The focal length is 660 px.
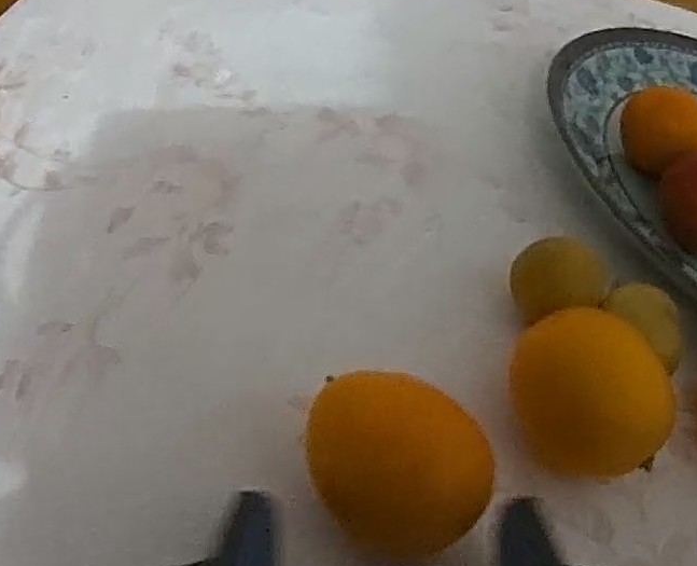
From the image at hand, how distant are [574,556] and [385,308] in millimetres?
75

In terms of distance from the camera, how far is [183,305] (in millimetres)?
160

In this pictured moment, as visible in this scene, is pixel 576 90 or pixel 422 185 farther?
pixel 576 90

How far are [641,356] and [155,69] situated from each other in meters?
0.187

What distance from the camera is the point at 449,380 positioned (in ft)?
0.501

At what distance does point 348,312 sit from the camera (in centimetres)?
16.3

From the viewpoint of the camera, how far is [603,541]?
129mm

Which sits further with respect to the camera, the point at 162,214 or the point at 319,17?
the point at 319,17

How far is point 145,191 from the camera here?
0.184 m

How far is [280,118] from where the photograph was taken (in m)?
0.210

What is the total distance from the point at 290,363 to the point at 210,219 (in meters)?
0.051

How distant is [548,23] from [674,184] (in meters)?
0.142

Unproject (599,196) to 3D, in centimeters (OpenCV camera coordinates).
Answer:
(6.8, -2.5, 17.1)

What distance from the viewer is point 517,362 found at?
0.136m

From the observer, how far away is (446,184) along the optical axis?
0.645 ft

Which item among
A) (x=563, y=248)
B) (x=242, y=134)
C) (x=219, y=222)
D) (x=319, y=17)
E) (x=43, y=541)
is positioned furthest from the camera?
(x=319, y=17)

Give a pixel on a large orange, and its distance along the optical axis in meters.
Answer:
[399,464], 0.108 meters

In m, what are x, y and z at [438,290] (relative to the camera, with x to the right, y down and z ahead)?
(0.023, 0.002, 0.170)
